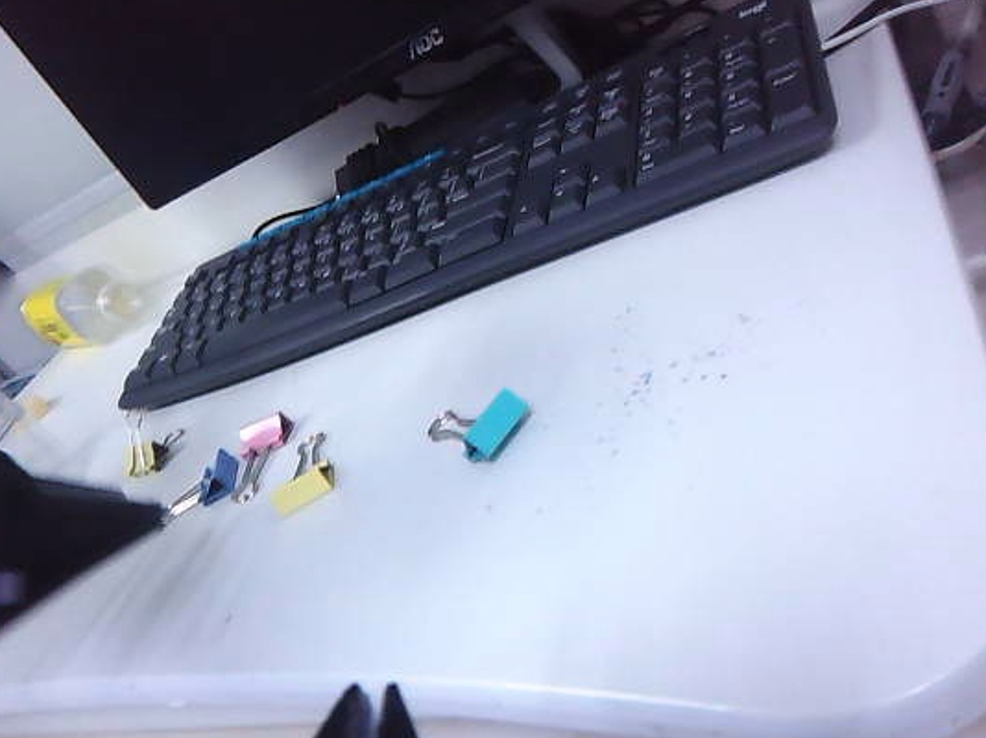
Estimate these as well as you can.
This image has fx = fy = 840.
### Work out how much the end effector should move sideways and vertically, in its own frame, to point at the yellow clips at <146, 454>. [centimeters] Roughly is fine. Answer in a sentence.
To line the gripper up with the yellow clips at <146, 454> in its own frame, it should move 17 cm to the left and 20 cm down.

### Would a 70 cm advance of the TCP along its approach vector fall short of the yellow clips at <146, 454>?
No

